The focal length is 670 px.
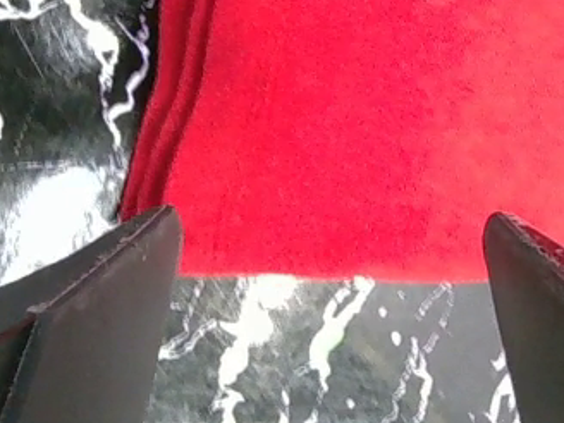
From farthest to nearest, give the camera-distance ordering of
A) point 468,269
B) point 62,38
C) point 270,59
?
point 468,269 → point 270,59 → point 62,38

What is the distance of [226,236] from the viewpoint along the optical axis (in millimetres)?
201

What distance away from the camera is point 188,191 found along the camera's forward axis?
19.1 cm

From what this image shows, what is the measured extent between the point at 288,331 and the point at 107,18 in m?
0.12

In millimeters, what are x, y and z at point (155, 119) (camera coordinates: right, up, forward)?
(-34, 25, 181)

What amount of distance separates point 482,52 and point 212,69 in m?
0.10

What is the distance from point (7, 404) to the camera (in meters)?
0.08

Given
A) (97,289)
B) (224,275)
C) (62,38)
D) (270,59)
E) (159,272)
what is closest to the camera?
(97,289)

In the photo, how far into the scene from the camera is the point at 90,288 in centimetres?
10.0

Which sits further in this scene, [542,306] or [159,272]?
[159,272]

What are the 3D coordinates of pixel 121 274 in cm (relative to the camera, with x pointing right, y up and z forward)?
(-2.6, -1.0, 11.3)

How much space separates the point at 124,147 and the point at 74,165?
1.3cm

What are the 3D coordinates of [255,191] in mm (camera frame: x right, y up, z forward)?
(-8, 6, 200)

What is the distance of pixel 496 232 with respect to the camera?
143 millimetres

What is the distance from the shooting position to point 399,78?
208 millimetres

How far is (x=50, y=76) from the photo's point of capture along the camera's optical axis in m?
0.17

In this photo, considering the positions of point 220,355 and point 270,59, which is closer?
point 270,59

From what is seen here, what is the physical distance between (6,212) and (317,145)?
8.7 centimetres

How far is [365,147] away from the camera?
0.695 ft

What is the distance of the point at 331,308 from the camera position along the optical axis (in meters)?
0.24

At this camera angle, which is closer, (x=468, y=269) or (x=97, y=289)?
(x=97, y=289)

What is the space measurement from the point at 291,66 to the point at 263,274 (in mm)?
66

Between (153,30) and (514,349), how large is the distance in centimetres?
11.6
